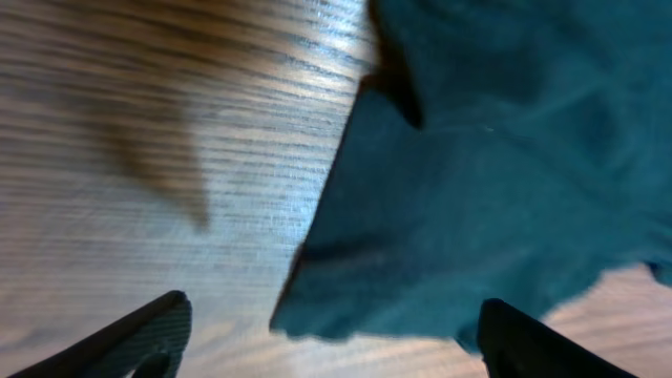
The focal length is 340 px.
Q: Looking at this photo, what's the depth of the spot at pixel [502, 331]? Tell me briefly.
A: Around 8.3 cm.
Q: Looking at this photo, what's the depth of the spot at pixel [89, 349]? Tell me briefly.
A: Around 6.1 cm.
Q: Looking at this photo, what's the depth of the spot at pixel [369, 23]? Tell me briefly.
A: Around 8.9 cm.
